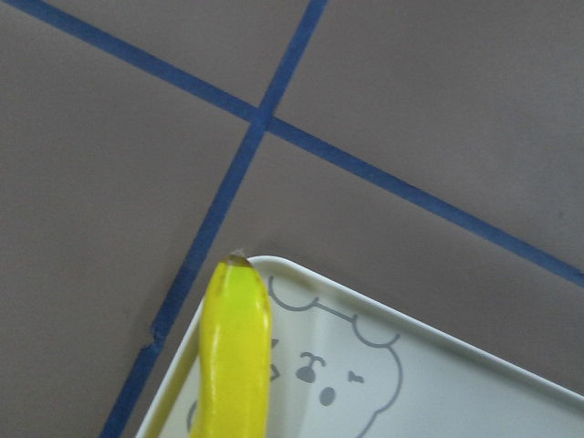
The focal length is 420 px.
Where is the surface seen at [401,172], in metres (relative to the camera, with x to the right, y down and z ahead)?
(0.067, -0.030, 0.260)

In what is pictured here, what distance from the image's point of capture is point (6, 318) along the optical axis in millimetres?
214

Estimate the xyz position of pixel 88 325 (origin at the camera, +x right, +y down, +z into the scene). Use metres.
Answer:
(-0.106, 0.054, 0.221)

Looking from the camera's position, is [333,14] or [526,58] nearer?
[333,14]

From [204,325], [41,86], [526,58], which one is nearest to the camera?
[204,325]

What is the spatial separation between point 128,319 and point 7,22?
6.73 inches

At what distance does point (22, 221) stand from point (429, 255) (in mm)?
228

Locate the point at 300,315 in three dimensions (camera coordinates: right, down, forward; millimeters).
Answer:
(5, 53, 241)

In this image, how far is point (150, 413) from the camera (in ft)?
0.714

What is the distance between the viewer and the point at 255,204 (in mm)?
242

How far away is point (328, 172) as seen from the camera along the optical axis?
252 millimetres

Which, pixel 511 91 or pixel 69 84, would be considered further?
pixel 511 91

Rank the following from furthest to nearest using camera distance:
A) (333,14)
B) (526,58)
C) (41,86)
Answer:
(526,58) > (333,14) > (41,86)

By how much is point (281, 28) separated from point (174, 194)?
117 millimetres

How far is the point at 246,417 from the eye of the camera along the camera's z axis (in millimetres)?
197

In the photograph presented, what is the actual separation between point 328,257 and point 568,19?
0.782ft

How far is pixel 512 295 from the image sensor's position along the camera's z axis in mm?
269

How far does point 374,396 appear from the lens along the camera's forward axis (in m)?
0.246

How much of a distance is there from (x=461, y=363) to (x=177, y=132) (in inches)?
8.50

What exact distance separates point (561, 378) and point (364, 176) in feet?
0.601

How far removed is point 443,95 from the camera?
269mm

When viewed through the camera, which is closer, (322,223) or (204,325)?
(204,325)

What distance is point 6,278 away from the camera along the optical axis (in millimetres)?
215
